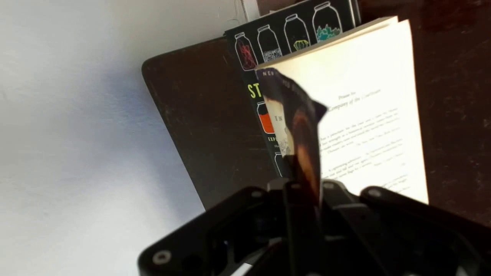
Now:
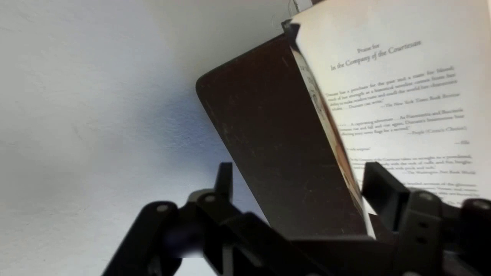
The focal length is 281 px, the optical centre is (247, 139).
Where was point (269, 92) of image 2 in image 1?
[210, 82]
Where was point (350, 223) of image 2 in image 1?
hidden
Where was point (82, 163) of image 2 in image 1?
[8, 130]
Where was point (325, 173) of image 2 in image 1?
[250, 155]
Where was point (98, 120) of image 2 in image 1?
[30, 88]
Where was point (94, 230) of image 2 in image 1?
[18, 199]
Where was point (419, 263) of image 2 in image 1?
on the gripper
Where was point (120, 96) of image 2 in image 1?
[56, 65]
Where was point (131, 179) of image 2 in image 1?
[62, 151]
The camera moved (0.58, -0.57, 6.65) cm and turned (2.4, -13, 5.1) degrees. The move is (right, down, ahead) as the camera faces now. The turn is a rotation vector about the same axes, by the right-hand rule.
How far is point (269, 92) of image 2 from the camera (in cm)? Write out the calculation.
In image 1: (210, 82)
Lens distortion: small
Without the rotation = (210, 82) rotated by (-2.4, 13, -5.1) degrees = (270, 95)
Disparity in y = 95 - 92 = 3 px, too small to triangulate
Depth by eye ≈ 35.9 cm
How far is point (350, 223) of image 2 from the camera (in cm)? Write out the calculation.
In image 1: hidden, so can't triangulate
Depth by eye ≈ 40.0 cm
